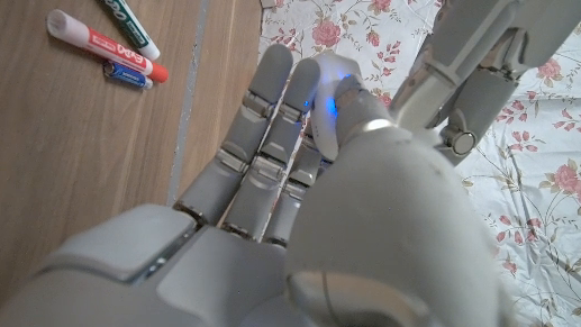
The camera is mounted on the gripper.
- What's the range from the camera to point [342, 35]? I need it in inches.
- Depth: 28.5in.
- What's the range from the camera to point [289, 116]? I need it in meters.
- Somewhere near 0.118m.
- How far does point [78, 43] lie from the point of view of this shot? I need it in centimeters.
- 21.4cm.
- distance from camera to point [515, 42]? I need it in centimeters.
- The camera is 13.3cm from point [515, 42].
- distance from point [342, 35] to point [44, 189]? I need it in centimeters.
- About 71.7cm, straight-line.
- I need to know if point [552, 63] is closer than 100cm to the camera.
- Yes.
